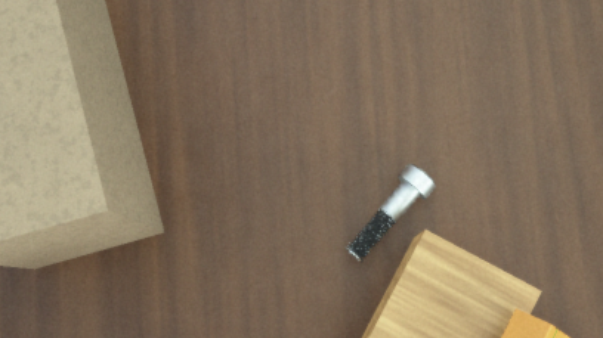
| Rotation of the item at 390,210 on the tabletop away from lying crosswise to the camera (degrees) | 49 |
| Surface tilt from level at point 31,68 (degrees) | 0 |
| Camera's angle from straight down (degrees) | 9 |
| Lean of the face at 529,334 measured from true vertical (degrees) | 48 |
